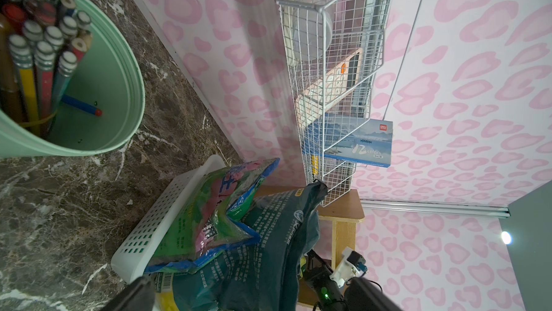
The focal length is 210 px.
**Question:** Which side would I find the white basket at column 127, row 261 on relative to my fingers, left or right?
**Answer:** It's left for the white basket at column 127, row 261.

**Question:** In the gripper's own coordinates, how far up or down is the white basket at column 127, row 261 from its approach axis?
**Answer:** Move the gripper 142 mm down.

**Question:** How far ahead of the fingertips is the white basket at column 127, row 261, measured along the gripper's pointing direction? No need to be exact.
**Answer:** Still 136 mm.

